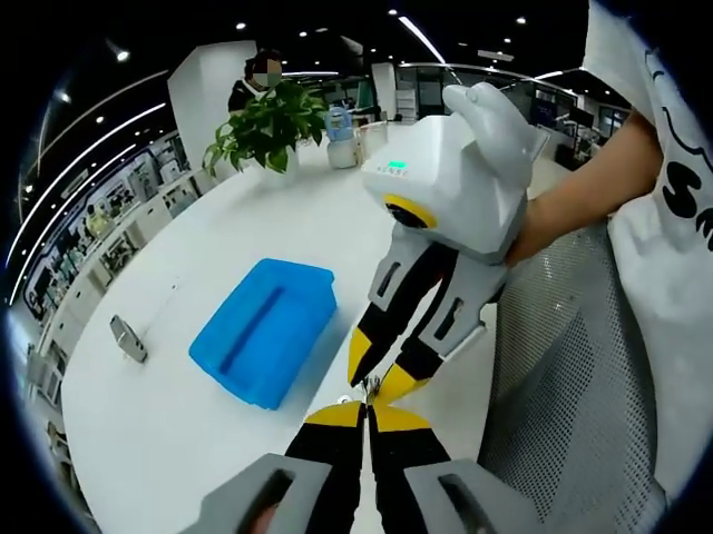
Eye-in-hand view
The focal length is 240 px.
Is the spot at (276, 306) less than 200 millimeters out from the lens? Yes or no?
no
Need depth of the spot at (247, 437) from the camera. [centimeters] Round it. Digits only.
19
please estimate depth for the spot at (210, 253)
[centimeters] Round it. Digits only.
45
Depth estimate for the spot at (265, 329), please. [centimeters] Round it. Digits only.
28
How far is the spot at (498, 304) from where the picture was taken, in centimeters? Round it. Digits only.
27
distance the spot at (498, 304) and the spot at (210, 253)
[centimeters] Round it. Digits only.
57
